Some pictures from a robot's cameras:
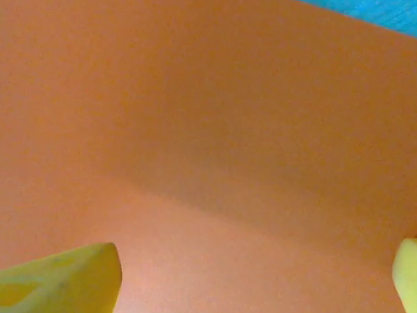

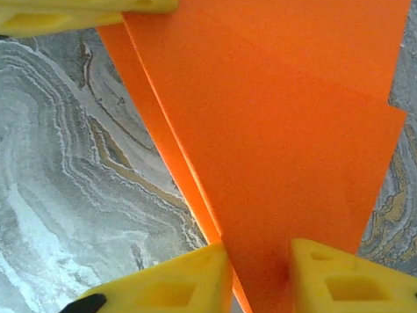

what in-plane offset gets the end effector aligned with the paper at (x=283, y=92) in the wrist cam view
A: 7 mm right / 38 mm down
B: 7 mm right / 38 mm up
B

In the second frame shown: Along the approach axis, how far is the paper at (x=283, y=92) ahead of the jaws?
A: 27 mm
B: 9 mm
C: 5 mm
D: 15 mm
A

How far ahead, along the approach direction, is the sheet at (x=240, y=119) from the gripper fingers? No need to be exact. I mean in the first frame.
23 mm

